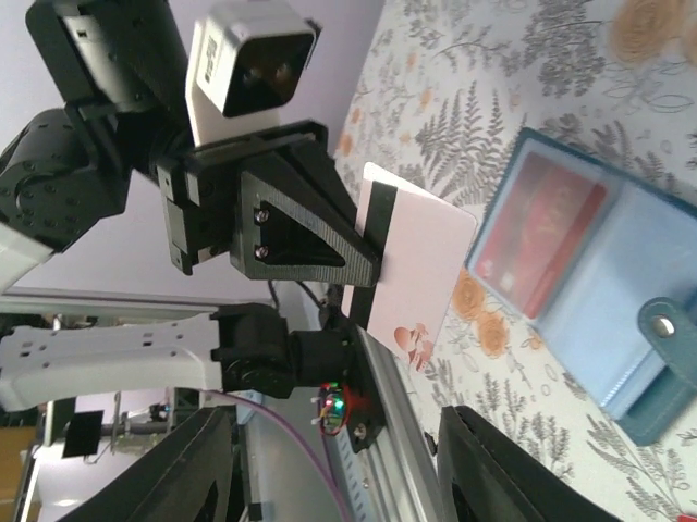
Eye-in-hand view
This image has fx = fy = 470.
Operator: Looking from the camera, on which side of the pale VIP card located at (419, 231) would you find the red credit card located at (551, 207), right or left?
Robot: Right
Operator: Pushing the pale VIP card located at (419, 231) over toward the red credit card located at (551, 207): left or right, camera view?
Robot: Right
